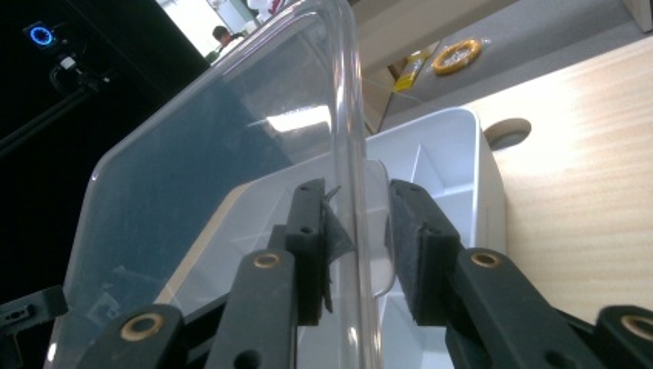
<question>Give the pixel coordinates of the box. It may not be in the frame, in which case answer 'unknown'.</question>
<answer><453, 154></answer>
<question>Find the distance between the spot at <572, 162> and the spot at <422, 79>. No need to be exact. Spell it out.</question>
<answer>One hundred seventy-four centimetres.</answer>
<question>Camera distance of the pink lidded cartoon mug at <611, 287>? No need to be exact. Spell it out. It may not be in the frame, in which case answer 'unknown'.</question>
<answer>unknown</answer>
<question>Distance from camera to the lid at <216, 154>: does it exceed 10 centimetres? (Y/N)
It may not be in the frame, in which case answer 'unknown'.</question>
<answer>Y.</answer>
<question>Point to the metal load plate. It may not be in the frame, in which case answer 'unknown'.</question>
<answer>unknown</answer>
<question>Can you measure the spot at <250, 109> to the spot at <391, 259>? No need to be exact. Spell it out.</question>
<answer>Fourteen centimetres.</answer>
